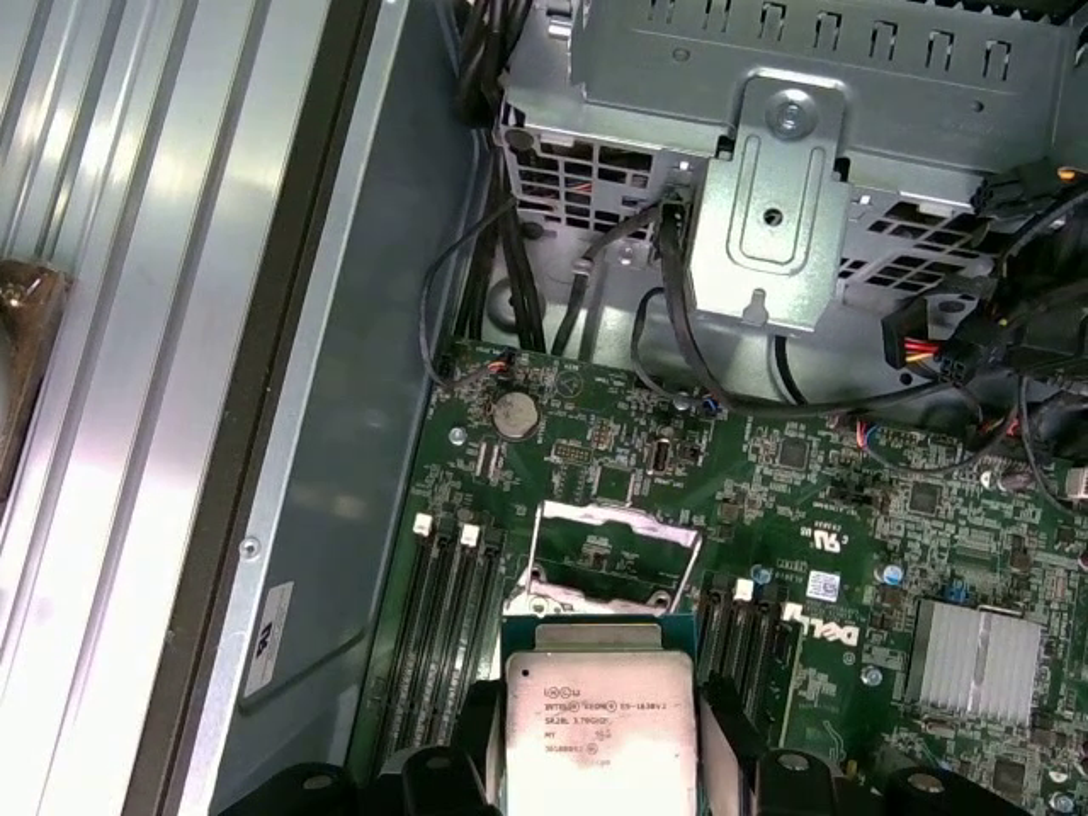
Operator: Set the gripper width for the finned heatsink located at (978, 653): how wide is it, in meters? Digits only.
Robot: 0.048
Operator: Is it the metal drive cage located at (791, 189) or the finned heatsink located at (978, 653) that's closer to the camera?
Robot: metal drive cage
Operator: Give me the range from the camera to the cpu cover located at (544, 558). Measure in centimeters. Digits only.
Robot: 29.4
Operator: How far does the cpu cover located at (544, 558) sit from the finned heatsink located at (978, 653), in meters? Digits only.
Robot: 0.183
